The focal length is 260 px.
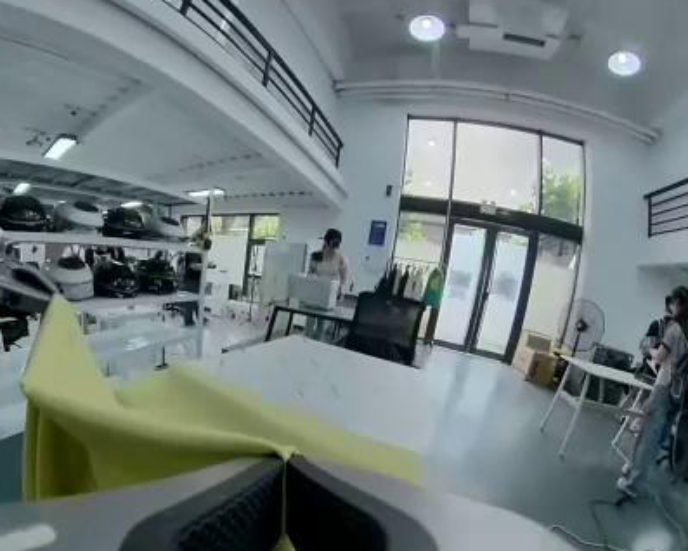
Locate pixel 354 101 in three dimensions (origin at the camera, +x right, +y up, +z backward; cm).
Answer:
(32.0, 357.6, -518.2)

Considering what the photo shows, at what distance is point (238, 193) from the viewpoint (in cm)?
547.9

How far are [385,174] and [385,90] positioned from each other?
1.56 metres

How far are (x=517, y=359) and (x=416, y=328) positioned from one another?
3672 mm

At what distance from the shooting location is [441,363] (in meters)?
3.82

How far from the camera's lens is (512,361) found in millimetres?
4390

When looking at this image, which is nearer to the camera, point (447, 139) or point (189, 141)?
point (189, 141)

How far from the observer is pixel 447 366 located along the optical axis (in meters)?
3.73

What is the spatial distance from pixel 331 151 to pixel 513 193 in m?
3.34

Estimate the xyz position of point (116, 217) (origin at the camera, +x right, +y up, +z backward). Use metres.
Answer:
(-1.550, 0.489, -1.453)

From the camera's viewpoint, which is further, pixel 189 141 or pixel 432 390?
pixel 189 141

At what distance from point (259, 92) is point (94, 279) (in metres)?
2.18

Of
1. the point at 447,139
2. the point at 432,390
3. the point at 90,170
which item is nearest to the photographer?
the point at 432,390

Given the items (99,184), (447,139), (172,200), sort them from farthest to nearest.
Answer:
1. (447,139)
2. (172,200)
3. (99,184)

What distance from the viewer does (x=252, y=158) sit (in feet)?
11.64

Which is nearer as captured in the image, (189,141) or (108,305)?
(108,305)

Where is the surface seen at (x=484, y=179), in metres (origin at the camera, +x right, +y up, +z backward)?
(2.561, 1.787, -4.698)

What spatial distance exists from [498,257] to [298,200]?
388.8cm

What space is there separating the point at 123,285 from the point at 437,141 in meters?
5.45

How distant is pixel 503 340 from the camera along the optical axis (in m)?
4.51

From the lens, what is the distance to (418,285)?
4.60 m

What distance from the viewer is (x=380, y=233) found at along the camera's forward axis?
4.99 m

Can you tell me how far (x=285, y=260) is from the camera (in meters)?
5.01
